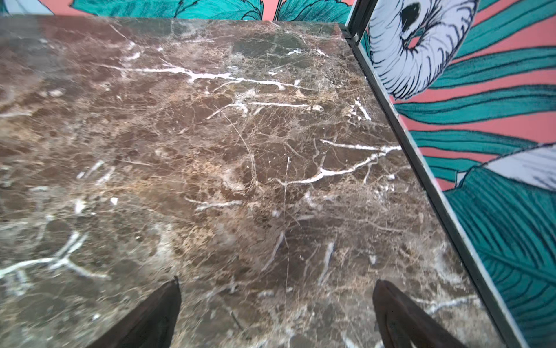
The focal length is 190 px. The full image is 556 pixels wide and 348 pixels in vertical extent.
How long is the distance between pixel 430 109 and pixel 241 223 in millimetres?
331

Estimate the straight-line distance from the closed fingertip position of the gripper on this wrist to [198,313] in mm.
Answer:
116

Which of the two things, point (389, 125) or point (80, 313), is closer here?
point (80, 313)

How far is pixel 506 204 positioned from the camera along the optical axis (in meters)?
0.230

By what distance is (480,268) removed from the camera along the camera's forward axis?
0.256 metres

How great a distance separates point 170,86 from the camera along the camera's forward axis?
27.9 cm

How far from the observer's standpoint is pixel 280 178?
0.771ft

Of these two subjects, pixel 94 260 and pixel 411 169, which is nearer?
pixel 94 260

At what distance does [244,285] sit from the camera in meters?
0.183

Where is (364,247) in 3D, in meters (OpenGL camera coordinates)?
(0.095, -0.068, -0.211)

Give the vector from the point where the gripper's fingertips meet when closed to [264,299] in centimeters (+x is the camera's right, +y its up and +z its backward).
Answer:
(-0.9, -5.2, -8.6)

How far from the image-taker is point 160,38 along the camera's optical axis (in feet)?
1.055

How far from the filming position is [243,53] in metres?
0.329

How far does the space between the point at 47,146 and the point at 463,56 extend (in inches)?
20.59

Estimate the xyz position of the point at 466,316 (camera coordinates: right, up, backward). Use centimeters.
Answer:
(18.9, -12.5, -19.2)

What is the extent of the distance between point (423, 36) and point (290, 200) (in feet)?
1.094

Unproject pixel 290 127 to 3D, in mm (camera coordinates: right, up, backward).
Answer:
(21, 68, -271)

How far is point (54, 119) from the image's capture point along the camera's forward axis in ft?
0.773

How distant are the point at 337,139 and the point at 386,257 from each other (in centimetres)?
14.7

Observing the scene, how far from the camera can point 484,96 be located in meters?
0.242

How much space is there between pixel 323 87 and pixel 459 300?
0.984ft

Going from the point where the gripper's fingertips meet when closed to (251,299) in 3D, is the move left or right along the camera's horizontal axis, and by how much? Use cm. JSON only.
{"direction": "left", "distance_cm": 2.1}

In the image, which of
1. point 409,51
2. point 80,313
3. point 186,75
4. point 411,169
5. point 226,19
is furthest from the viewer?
point 226,19

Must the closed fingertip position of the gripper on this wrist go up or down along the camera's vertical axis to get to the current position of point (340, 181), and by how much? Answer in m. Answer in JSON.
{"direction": "up", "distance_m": 0.049}

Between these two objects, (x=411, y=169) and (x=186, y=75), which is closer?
(x=411, y=169)

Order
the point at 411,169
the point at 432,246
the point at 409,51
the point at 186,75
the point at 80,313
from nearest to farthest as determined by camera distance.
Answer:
the point at 80,313
the point at 432,246
the point at 411,169
the point at 186,75
the point at 409,51

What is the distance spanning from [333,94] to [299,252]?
234mm
